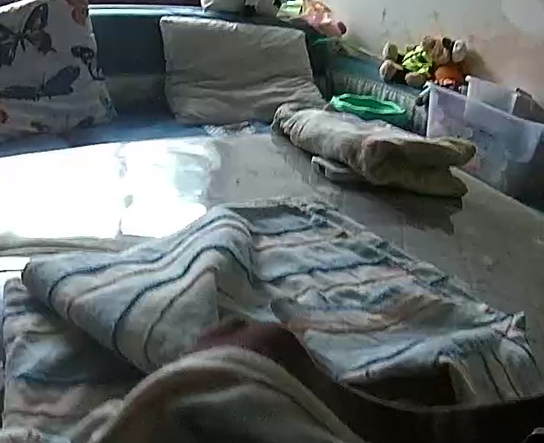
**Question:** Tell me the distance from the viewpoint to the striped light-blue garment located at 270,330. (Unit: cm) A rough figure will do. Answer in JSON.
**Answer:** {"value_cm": 19}

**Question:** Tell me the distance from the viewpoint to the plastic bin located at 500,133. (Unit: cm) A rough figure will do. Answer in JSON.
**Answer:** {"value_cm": 180}

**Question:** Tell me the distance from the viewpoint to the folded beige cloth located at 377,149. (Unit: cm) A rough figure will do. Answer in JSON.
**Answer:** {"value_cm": 61}

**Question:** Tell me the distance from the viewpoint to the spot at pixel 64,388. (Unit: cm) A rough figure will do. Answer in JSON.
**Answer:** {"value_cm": 27}

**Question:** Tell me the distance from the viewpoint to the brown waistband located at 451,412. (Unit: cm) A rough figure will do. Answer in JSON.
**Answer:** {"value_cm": 21}

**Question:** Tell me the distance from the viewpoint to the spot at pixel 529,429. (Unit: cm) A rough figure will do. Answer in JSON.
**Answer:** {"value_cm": 20}

